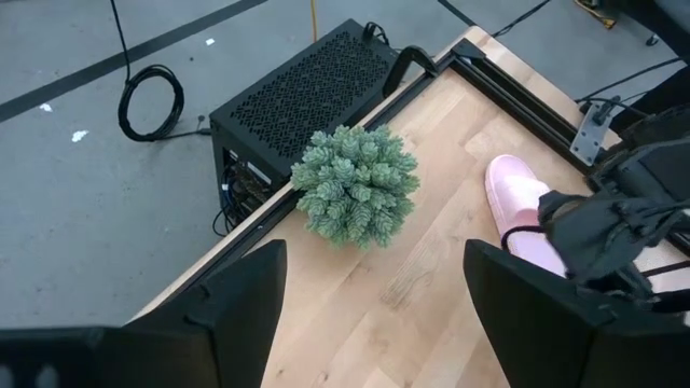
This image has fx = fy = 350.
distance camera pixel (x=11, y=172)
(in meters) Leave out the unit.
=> 1.188
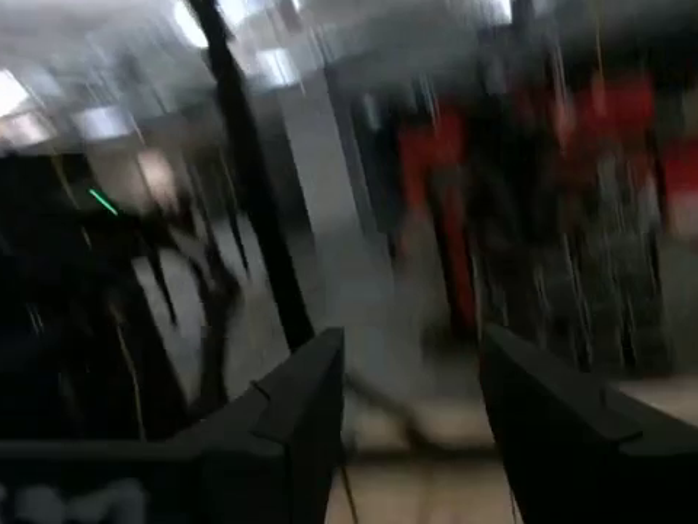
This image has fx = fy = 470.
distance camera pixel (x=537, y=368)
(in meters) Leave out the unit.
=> 0.080
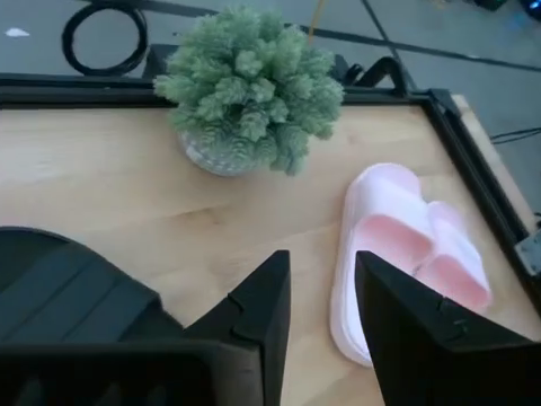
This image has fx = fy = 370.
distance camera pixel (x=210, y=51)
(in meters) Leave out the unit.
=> 0.271
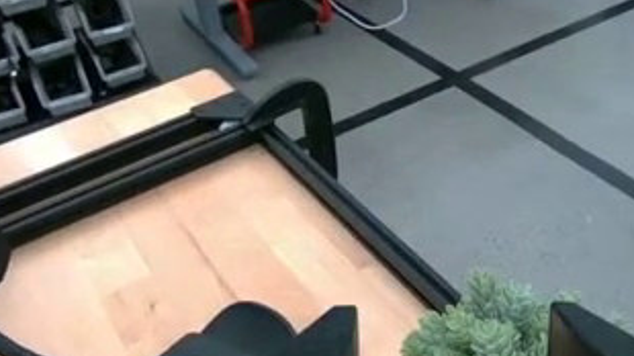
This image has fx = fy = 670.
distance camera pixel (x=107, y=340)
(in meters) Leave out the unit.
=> 0.530
